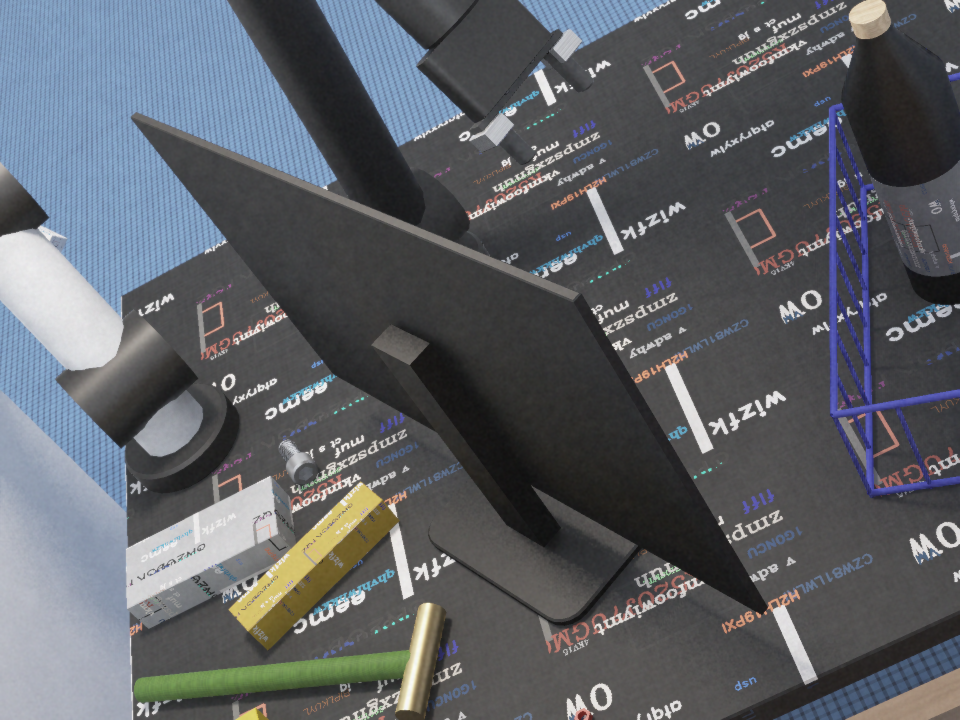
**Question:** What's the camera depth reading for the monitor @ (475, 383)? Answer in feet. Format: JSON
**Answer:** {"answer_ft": 4.2}

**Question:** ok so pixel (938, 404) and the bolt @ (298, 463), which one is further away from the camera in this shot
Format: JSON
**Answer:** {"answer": "bolt @ (298, 463)"}

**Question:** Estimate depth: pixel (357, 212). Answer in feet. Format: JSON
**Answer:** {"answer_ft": 3.7}

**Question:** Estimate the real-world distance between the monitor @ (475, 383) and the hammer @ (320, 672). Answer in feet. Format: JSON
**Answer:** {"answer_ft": 1.2}

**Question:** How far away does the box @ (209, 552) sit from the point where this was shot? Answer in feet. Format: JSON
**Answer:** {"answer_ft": 5.2}

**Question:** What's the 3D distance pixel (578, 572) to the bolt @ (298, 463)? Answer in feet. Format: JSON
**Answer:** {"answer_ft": 1.2}

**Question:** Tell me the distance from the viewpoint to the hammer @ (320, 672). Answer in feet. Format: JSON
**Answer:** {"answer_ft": 4.7}

